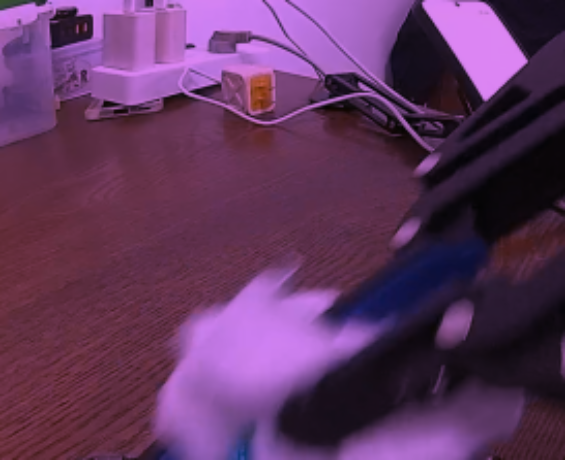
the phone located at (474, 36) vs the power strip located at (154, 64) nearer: The phone.
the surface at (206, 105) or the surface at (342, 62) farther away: The surface at (342, 62).
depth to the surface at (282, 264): 24.3 cm.
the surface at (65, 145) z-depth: 40.4 cm.
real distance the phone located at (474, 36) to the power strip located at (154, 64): 28.2 cm.
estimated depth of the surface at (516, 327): 8.7 cm.
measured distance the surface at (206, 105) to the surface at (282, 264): 27.3 cm.
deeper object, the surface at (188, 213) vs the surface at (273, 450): The surface at (188, 213).
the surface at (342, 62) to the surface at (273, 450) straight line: 83.1 cm.
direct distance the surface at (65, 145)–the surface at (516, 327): 39.3 cm.
